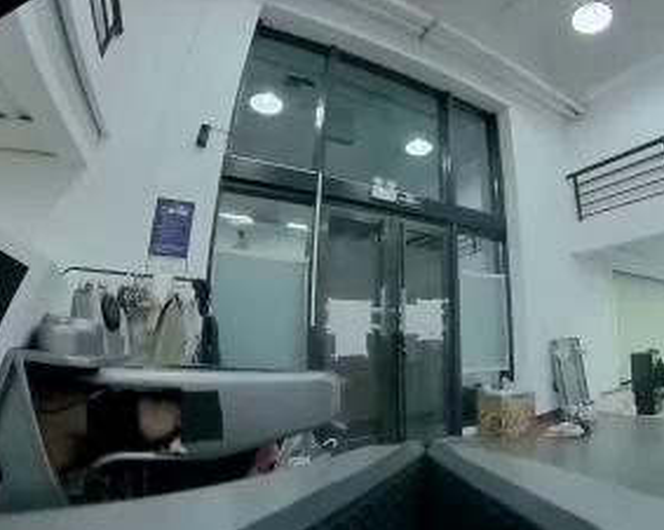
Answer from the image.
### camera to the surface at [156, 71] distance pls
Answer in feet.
9.9

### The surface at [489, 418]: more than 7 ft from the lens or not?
yes

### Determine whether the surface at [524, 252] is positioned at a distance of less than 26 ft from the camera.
yes

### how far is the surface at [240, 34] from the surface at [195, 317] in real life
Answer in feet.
9.2

